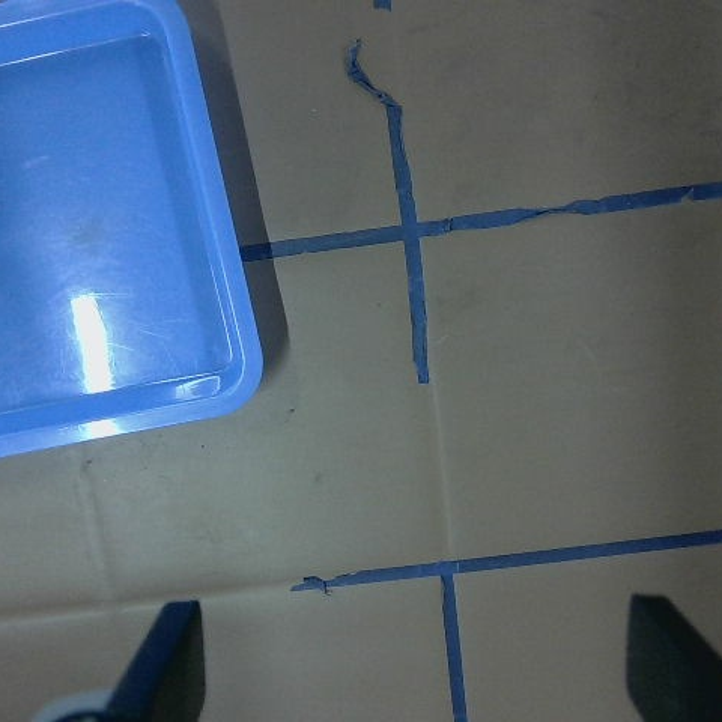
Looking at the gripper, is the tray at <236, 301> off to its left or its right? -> left
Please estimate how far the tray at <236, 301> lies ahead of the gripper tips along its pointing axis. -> 11.1in
